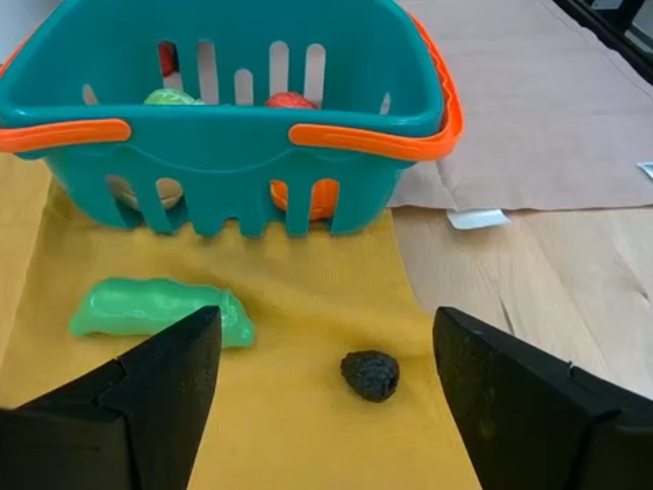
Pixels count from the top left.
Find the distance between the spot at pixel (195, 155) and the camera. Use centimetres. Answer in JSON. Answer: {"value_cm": 19}
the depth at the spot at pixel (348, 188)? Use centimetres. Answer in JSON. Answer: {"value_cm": 23}
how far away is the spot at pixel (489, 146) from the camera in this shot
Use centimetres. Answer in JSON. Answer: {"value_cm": 36}
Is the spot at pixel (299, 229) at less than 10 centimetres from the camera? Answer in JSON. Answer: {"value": false}
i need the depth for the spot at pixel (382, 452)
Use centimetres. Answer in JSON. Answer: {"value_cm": 20}
